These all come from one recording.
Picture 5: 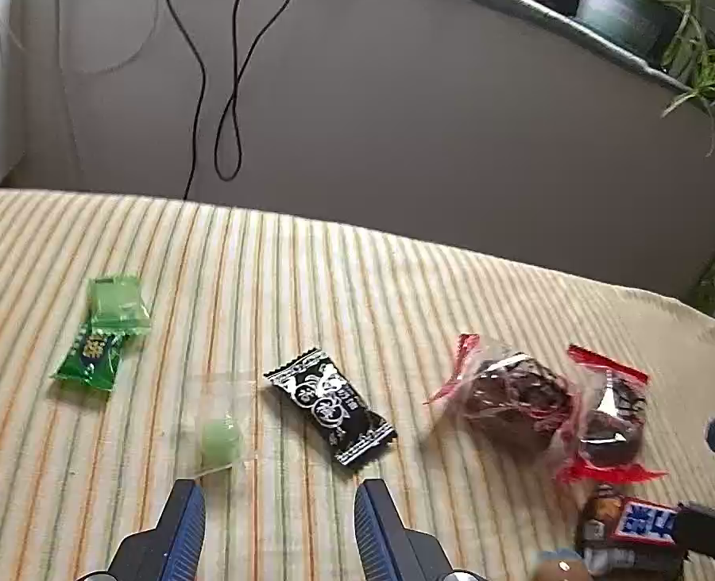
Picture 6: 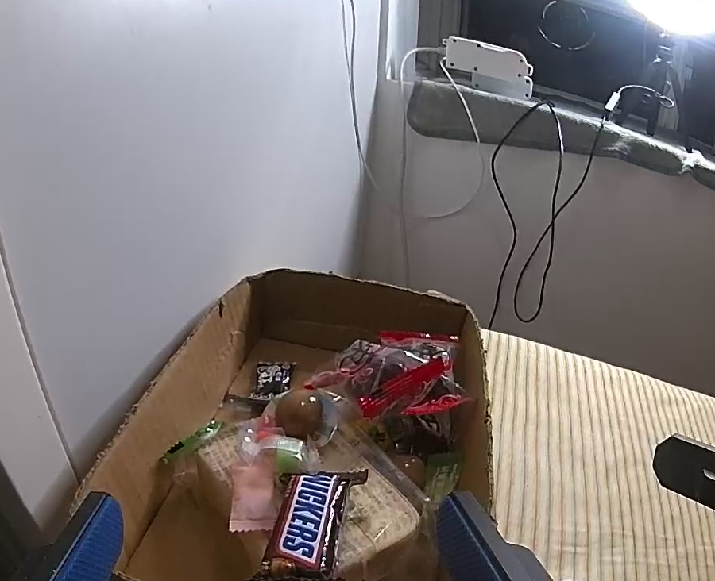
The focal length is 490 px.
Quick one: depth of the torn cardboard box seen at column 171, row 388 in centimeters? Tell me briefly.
24.5 cm from the camera.
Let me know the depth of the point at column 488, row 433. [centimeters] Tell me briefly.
23.0 cm.
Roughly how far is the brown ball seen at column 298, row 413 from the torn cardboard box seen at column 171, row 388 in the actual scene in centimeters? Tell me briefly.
Close to 7.1 cm.
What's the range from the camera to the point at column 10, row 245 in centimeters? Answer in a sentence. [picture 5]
That's 20.2 cm.
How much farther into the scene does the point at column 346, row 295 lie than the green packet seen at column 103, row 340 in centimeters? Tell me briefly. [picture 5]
About 7.3 cm further away.
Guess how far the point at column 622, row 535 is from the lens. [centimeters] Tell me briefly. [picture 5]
16.1 cm, roughly.
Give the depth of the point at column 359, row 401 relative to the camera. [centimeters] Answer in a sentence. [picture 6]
That's 22.5 cm.
